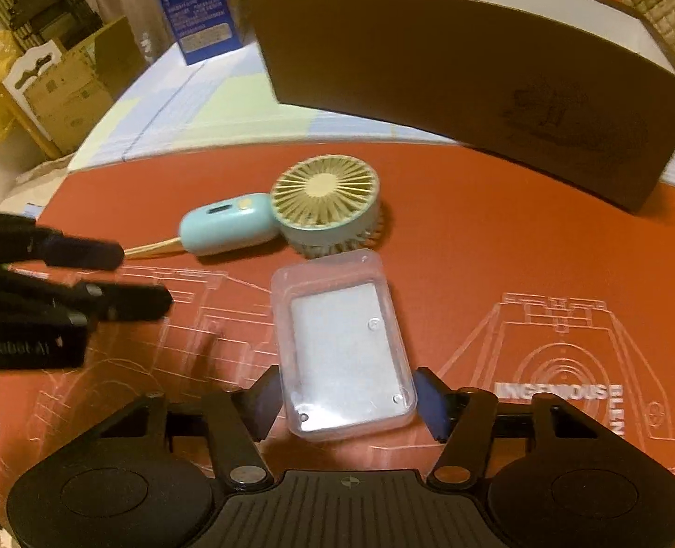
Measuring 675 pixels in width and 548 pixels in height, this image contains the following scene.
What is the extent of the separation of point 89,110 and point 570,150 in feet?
4.173

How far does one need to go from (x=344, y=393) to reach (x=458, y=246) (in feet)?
0.387

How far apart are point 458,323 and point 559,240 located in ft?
0.311

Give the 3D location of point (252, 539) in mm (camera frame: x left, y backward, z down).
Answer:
(13, -40, 39)

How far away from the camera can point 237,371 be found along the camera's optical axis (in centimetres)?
18.1

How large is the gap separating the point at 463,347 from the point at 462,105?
0.552 feet

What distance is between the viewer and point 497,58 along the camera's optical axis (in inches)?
6.74

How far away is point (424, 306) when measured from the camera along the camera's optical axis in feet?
0.609

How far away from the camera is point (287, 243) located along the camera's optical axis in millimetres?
221

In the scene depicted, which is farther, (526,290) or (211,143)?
(211,143)

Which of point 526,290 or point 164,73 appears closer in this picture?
point 526,290

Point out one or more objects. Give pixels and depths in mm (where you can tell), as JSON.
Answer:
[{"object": "clear plastic case", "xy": [344, 346]}, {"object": "thin wooden stick", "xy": [153, 248], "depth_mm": 230}]

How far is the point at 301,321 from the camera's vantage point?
15.4cm

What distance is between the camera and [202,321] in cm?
20.1

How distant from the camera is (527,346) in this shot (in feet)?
0.535

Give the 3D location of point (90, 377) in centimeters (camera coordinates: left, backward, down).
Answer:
(17.3, -19.1, 6.9)

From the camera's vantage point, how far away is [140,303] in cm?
13.9

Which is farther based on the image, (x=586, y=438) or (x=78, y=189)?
(x=78, y=189)
